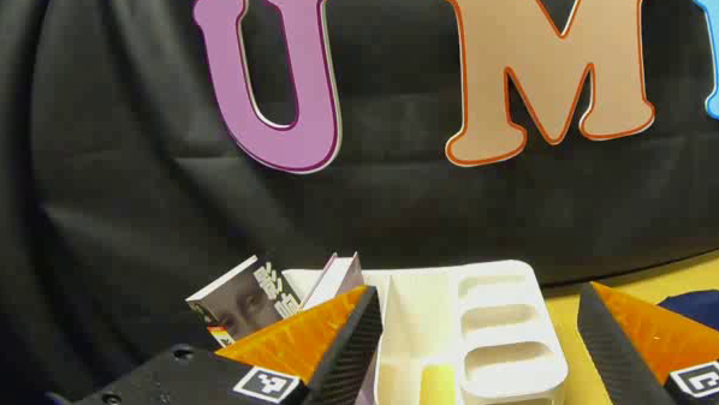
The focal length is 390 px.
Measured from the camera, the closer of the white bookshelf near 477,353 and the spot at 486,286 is the white bookshelf near 477,353.
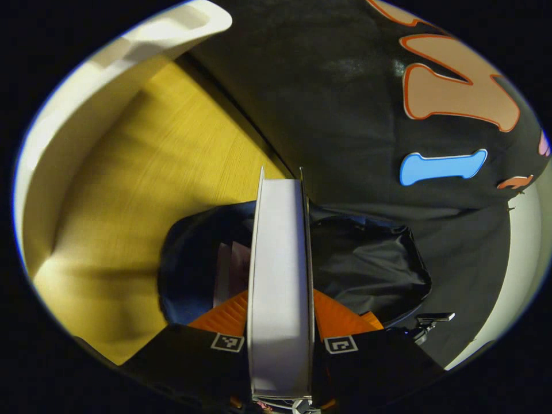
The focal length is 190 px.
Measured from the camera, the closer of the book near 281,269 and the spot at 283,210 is the book near 281,269.
